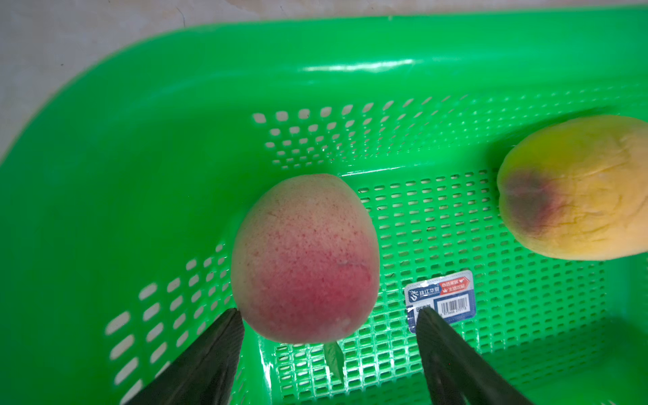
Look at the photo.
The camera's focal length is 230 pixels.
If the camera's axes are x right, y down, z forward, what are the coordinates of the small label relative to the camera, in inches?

(3.5, 2.6, 6.5)

